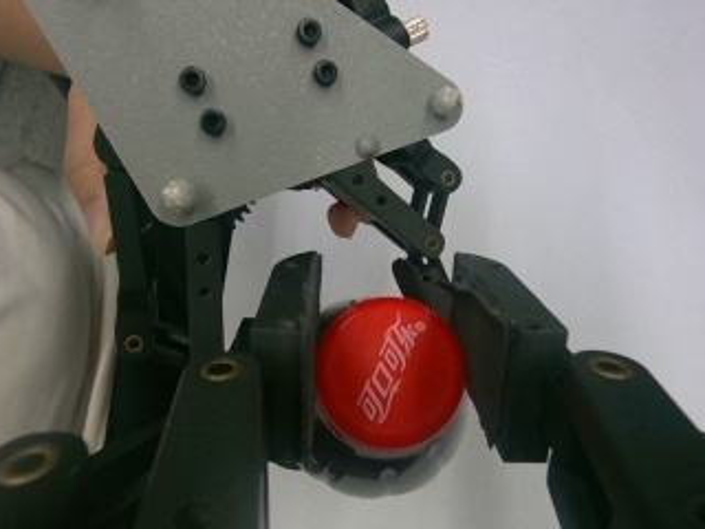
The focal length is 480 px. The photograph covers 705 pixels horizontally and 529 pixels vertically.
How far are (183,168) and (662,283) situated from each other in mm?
323

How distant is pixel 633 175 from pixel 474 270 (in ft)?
1.002

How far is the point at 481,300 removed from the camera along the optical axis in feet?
0.285

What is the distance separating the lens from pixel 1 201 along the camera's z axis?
0.979 ft

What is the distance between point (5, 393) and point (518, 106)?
1.257 feet

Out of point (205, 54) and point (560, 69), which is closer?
point (205, 54)

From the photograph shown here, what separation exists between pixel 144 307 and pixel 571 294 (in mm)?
264

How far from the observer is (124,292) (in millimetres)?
135

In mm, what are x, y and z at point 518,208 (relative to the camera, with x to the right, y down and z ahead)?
(114, -39, 330)

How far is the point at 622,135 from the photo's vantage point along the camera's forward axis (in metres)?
0.349

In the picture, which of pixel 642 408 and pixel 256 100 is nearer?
pixel 642 408

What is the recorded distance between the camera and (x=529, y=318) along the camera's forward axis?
0.078m

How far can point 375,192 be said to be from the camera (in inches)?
6.15

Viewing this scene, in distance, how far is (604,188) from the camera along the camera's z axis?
33.5 centimetres

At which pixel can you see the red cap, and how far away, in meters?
(388, 371), 0.089 meters

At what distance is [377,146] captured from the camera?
9.3 cm

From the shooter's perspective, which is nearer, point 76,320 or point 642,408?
point 642,408

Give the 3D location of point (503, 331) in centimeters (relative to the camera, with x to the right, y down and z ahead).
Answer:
(2.4, 1.1, 7.8)
